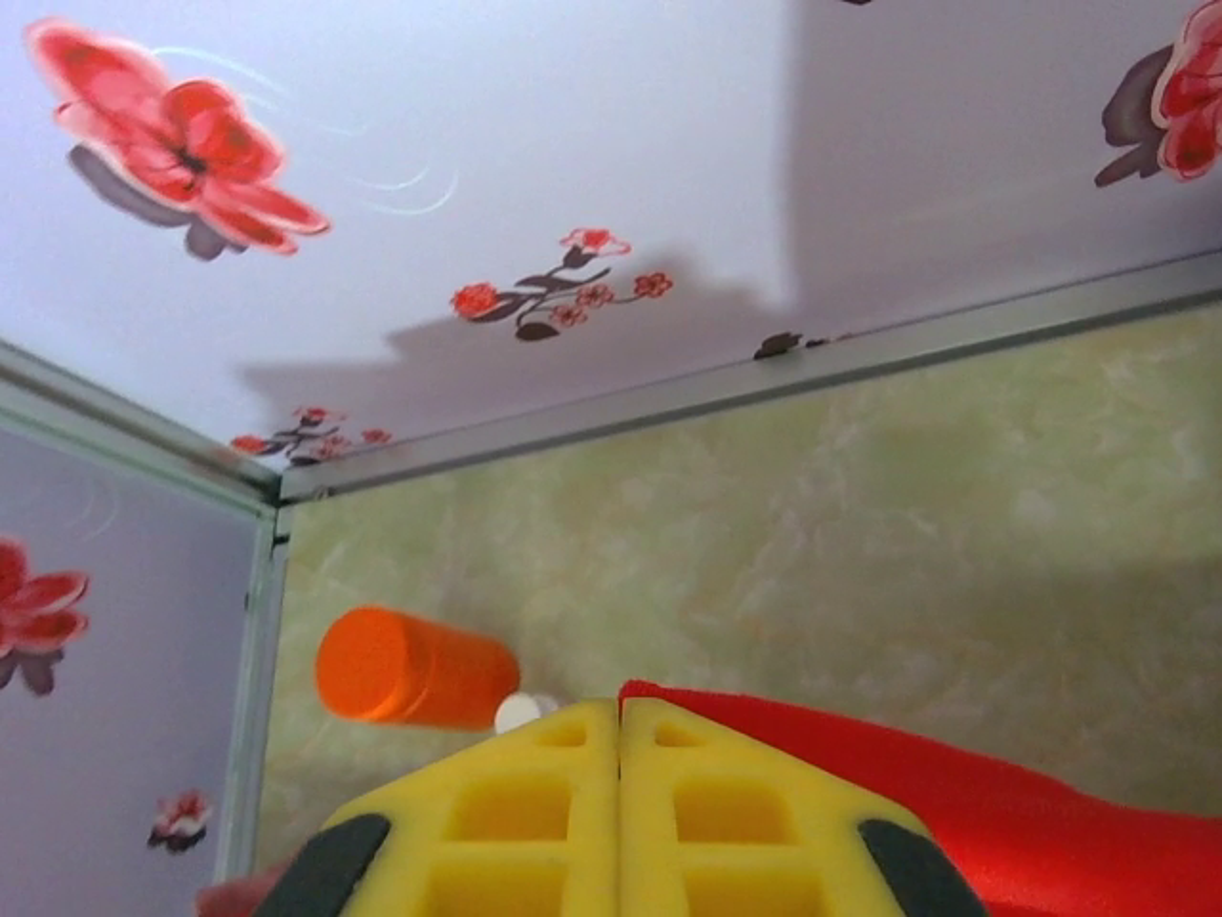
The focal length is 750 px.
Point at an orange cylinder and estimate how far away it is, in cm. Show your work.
Pixel: (411, 669)
Edge pixels: (409, 724), (426, 618)
Span in pixels = sqrt((426 - 409)^2 + (724 - 618)^2) = 107 px
Real span: about 4.8 cm
Depth = focal length * real span / span in pixels = 750 * 4.8 / 107 = 33.6 cm
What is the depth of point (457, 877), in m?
0.058
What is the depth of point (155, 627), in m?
0.492
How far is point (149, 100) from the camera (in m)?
0.278
